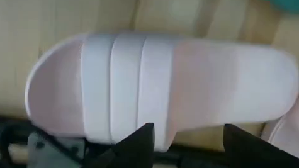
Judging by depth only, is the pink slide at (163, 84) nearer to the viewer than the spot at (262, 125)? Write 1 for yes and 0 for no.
1
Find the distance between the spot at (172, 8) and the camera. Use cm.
18.6
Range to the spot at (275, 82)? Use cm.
18.2
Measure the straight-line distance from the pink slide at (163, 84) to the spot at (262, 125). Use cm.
15.3
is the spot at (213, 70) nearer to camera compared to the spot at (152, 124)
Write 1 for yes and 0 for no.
0
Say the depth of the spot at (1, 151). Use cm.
19.5
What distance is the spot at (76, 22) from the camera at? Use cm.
18.9
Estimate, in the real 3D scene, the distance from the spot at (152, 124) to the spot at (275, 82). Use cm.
14.3
